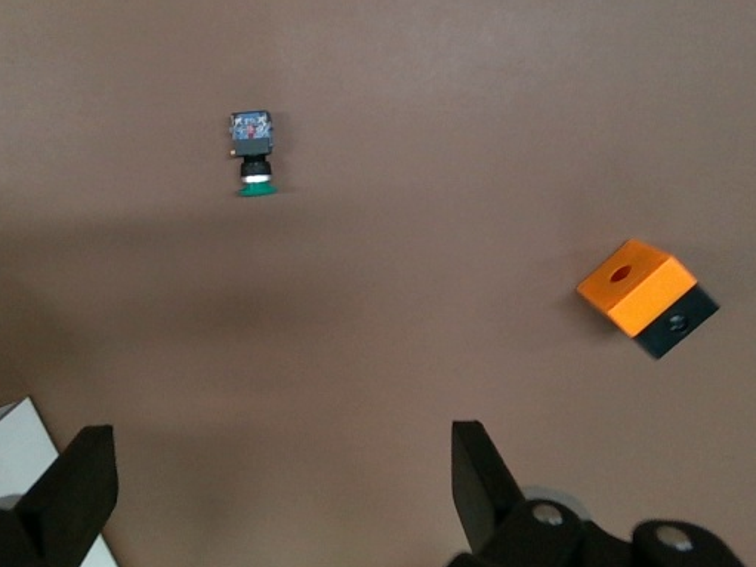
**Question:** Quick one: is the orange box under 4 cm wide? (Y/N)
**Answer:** N

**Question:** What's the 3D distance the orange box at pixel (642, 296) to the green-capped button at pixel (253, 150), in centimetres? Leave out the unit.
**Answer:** 36.8

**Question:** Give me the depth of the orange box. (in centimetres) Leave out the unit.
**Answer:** 49.2

